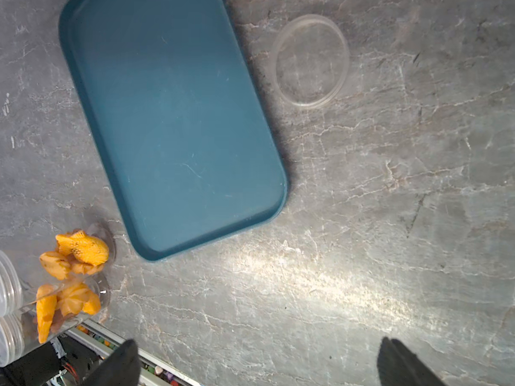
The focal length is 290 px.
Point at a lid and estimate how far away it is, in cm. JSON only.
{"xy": [309, 62], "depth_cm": 23.9}
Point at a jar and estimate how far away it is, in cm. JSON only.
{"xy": [10, 340], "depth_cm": 30.7}
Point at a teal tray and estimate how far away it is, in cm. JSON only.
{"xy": [164, 84], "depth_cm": 30.7}
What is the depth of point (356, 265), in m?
0.248
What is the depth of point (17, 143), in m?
0.459
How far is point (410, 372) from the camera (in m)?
0.075
